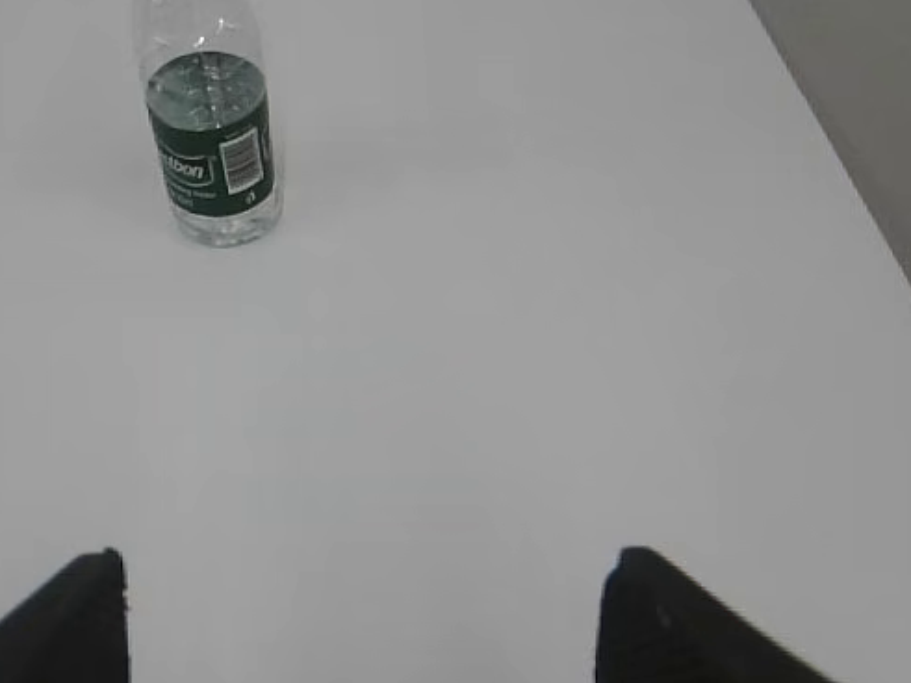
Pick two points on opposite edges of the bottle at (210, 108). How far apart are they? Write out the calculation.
Physical size ≈ 5.7 cm
Edge pixels: (147, 117), (268, 100)
Size in pixels = sqrt((268 - 147)^2 + (117 - 100)^2) = 122 px
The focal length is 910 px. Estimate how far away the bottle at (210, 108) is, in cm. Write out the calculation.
Distance = focal length * physical size / size in pixels = 910 * 5.7 / 122 = 42.5 cm
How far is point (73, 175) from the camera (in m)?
0.514
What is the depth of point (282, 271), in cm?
46.8
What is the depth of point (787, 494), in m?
0.383
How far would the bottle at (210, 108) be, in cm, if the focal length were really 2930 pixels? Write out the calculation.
Distance = focal length * physical size / size in pixels = 2930 * 5.7 / 122 = 136.9 cm
